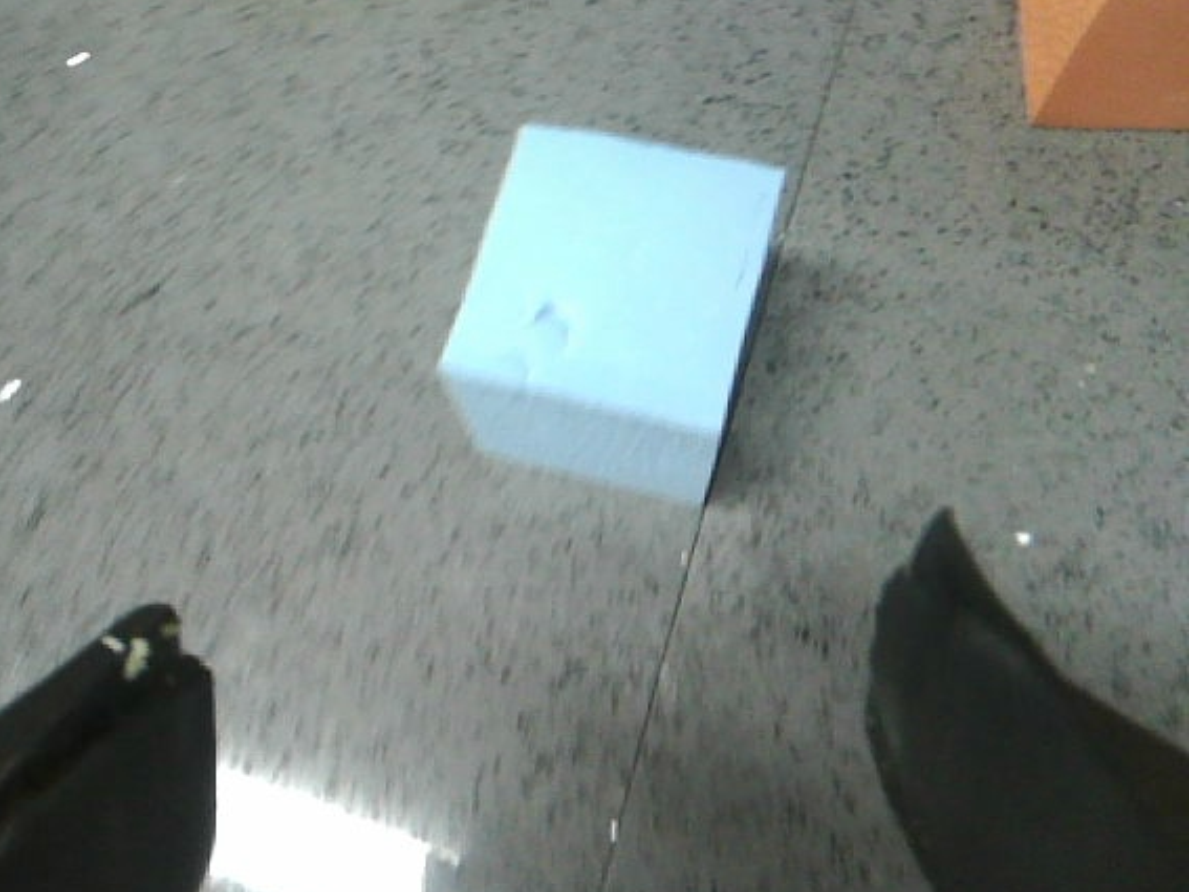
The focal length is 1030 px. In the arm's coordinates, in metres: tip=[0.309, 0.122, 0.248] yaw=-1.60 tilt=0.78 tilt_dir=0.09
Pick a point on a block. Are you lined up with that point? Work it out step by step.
Block: at (590, 359)
Going straight down, the gripper lands at: (608, 761)
Error right in the image: about 0.005 m
Error up in the image: about 0.072 m
Image right, in the arm's axes = (cos(yaw), sin(yaw)) = (cos(-1.60), sin(-1.60)) = (-0.029, -1.000)
Image up, in the arm's axes = (-sin(yaw), cos(yaw)) = (1.000, -0.029)
Move = error right * image right + error up * image up = 0.005 * (-0.029, -1.000) + 0.072 * (1.000, -0.029) = (0.072, -0.007) m
Goal = tip + move = (0.309, 0.122) + (0.072, -0.007) = (0.381, 0.115) m
Distance to move = sqrt(0.072^2 + (-0.007)^2) = 0.072 m
Lined up (within 0.02 m)? 0.072 >= 0.02, so no
